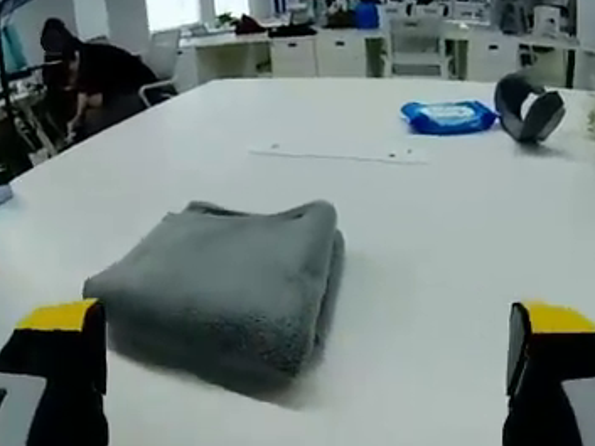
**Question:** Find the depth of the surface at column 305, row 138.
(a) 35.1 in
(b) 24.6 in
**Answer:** b

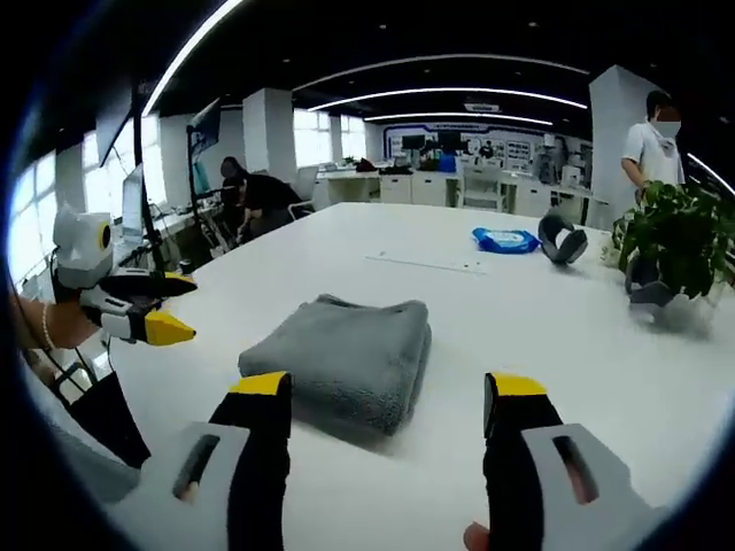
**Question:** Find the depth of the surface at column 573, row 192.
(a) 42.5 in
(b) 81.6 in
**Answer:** b

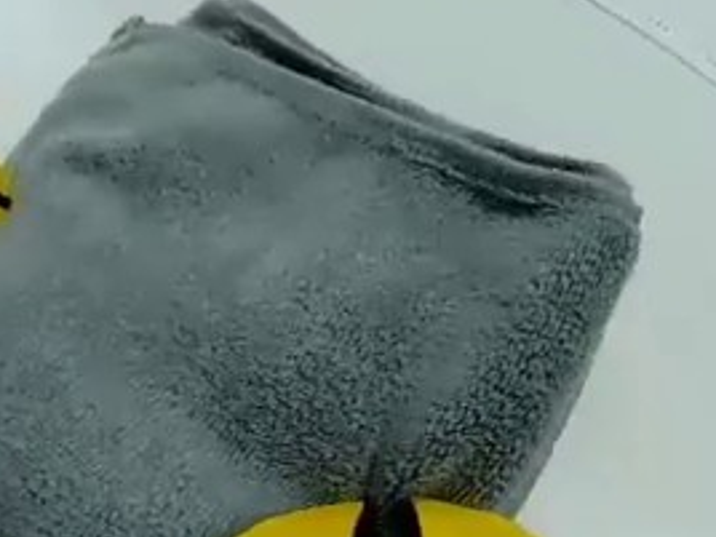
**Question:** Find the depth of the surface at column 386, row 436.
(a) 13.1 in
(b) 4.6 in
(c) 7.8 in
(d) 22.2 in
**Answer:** b

